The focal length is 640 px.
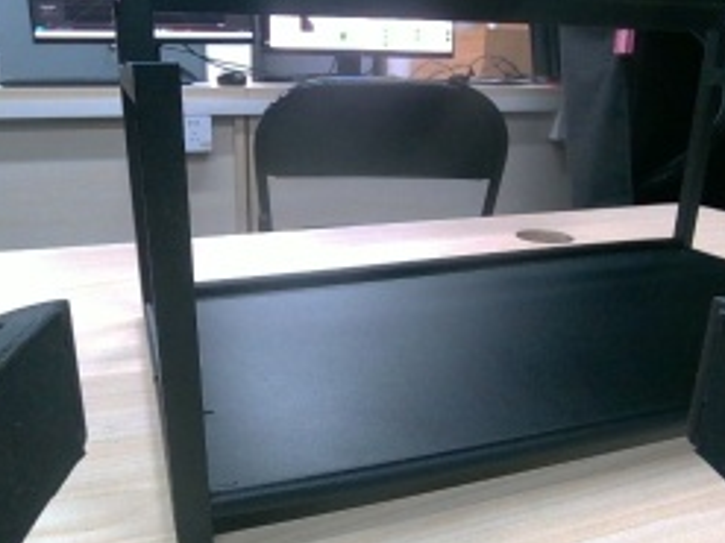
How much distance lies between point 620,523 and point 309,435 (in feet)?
0.36

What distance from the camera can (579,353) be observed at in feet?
1.05

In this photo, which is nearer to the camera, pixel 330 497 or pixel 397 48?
pixel 330 497

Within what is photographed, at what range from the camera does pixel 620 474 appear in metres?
0.24

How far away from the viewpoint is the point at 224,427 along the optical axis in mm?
241

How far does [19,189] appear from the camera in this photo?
1.40 meters

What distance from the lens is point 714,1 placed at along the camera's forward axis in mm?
420

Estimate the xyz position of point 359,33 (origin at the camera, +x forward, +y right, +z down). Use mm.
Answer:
(1884, -12, -700)

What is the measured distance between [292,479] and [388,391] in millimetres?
72

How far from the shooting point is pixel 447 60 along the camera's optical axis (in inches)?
81.46

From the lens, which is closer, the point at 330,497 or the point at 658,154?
the point at 330,497

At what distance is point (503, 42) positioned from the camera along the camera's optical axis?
2.12 metres

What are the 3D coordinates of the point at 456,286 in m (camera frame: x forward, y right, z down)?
(0.409, 0.059, 0.009)

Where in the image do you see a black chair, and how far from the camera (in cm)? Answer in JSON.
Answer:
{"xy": [380, 148], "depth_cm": 113.4}

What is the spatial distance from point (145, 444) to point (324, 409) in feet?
0.24

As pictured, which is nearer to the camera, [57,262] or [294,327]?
[294,327]

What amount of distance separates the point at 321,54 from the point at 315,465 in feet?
5.98

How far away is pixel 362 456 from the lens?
22.7 centimetres
